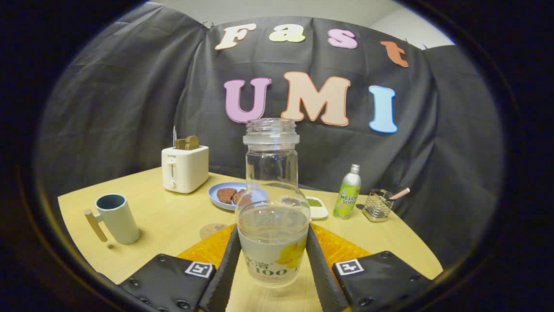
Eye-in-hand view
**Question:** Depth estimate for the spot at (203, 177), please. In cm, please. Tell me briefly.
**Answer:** Roughly 60.6 cm.

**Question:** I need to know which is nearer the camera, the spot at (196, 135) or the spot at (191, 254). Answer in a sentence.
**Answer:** The spot at (191, 254) is the nearer one.

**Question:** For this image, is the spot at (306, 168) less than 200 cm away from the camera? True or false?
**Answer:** true

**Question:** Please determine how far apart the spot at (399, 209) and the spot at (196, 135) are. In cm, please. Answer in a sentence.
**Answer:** That's roughly 141.3 cm.

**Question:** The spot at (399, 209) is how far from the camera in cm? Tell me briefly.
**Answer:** Looks like 66.0 cm.

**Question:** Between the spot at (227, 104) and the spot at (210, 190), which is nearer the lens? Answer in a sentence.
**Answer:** The spot at (210, 190) is the nearer one.

